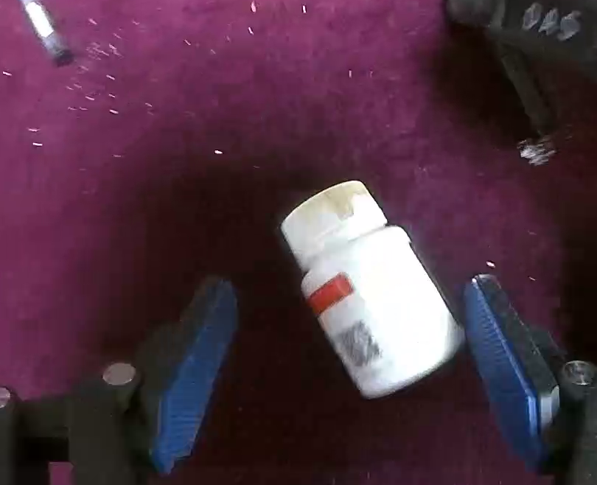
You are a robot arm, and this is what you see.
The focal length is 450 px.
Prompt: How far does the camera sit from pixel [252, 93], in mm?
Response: 166 mm.

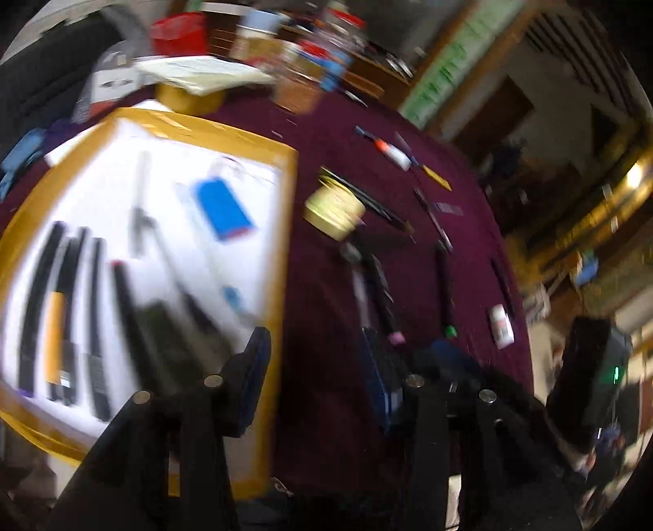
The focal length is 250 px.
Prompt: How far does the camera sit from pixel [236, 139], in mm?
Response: 243 mm.

